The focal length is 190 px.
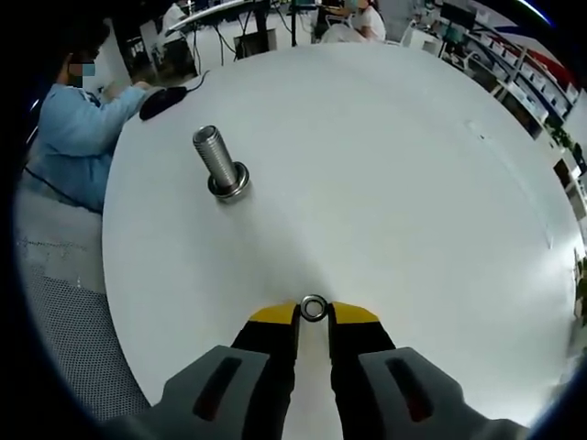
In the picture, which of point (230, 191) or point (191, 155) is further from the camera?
point (191, 155)

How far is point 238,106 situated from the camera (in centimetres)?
22.2

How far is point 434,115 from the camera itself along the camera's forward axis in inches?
8.92

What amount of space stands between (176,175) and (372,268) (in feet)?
0.69

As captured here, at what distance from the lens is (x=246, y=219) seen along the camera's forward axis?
0.486ft

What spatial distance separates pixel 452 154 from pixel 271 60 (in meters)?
0.40

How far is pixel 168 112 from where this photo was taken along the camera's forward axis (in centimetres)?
24.0

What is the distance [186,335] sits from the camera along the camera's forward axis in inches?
4.15

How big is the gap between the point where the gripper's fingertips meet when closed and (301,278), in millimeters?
21

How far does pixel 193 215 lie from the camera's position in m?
0.15

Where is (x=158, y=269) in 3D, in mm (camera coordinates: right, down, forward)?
(-129, 44, 127)

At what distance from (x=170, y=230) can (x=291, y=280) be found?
118 millimetres

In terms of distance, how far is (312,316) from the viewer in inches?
4.39

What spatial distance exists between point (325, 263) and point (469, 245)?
0.467ft

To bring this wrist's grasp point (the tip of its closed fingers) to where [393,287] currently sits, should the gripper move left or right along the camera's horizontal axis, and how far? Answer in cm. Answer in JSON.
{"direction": "right", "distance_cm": 5.1}

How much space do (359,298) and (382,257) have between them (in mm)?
35

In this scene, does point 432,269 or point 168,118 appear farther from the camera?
point 168,118

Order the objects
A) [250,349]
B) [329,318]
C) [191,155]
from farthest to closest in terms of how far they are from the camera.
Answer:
1. [191,155]
2. [329,318]
3. [250,349]

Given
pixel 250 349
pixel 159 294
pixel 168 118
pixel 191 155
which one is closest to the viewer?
pixel 250 349

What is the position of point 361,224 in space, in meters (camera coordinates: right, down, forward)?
(0.042, 0.004, 0.146)

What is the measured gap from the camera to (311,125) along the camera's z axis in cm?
19.8

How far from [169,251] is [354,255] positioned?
0.501ft

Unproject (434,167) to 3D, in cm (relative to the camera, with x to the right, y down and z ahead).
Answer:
(14.0, -5.7, 17.6)

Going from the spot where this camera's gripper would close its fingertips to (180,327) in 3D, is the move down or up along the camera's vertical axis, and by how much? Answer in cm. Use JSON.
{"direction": "down", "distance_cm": 2.9}

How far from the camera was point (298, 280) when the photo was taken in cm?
12.8

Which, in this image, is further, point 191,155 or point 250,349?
point 191,155

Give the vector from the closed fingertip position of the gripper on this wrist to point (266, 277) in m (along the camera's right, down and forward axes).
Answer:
(-0.040, -0.015, 0.001)
